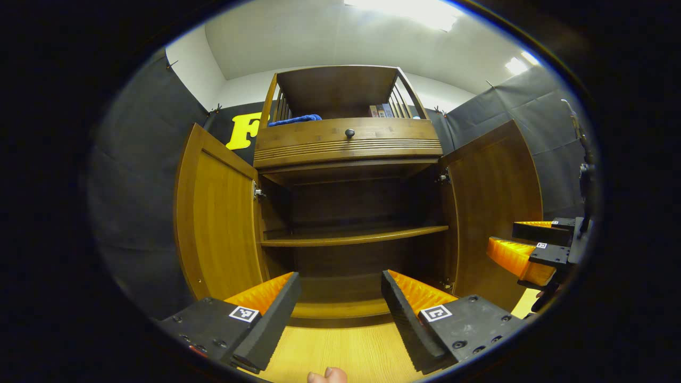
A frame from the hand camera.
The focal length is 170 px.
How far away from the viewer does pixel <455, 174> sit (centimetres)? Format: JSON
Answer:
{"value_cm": 37.4}
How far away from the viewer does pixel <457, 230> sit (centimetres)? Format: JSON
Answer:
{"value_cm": 36.8}
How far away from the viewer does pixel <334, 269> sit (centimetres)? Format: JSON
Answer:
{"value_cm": 74.9}
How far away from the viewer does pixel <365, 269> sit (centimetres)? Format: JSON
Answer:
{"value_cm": 75.2}
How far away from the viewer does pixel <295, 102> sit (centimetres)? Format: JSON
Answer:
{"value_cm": 82.5}
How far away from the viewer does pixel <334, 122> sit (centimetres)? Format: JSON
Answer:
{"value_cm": 48.2}
